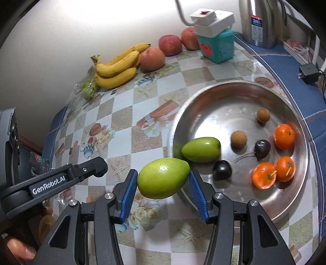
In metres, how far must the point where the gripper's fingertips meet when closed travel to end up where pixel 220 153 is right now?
0.084

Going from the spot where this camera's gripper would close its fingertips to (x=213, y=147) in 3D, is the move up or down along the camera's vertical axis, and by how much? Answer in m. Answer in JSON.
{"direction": "up", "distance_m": 0.027}

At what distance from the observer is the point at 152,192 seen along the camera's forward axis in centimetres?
10.6

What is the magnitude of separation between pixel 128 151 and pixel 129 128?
0.054 meters

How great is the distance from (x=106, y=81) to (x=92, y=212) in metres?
0.395

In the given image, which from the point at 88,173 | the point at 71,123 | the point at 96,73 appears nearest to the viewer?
the point at 88,173

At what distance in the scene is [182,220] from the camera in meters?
0.158

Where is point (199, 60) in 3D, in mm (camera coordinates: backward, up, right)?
(-276, 213, 98)

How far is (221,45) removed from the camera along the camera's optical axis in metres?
0.200

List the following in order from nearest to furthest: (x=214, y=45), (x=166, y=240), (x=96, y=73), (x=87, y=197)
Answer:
(x=166, y=240), (x=214, y=45), (x=87, y=197), (x=96, y=73)

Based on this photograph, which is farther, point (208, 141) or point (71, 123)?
point (71, 123)

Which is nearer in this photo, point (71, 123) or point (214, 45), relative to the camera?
point (214, 45)

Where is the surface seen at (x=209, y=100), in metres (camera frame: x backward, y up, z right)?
(-0.200, 0.069, 0.081)

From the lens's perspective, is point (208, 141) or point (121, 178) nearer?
point (208, 141)

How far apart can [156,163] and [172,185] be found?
2.6cm

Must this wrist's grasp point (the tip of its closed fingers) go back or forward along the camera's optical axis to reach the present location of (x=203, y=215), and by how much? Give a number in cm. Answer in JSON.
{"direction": "back", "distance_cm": 6.1}

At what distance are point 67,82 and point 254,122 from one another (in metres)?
0.736

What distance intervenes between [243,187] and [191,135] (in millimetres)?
118

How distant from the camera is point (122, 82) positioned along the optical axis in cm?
34.0

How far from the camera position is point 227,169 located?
0.479 feet

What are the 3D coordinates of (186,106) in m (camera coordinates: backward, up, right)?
(-0.194, 0.055, 0.039)

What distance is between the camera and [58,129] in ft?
1.565

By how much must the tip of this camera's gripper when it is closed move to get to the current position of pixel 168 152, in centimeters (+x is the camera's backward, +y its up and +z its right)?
(-4.7, 2.0, 0.8)

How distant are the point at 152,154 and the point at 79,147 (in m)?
0.257

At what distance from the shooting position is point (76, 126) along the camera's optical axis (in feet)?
1.217

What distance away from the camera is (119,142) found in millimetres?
262

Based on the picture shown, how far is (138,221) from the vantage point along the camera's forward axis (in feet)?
0.591
